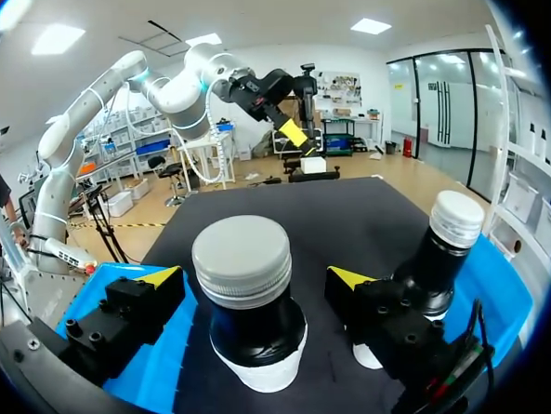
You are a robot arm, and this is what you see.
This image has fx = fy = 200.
- If you measured from the camera, would the surface at 140,184 or the white wall at 386,62 be closer? Reply in plain English.
- Of the white wall at 386,62 and the surface at 140,184, the one nearer the lens is the surface at 140,184.
- between the surface at 404,230 and the surface at 262,289 which is further from camera
Reply in plain English.
- Of the two, the surface at 404,230 and the surface at 262,289, the farther is the surface at 404,230.
- With the surface at 192,270 as zero, what's the depth of the surface at 343,105? Reply in plain English.
- The additional distance from the camera to the surface at 343,105, beyond the surface at 192,270, is 3.6 metres.
- In this picture, how far from the camera is the surface at 373,89? Reply in plain English.
- The camera's distance to the surface at 373,89 comes out to 3.7 metres.
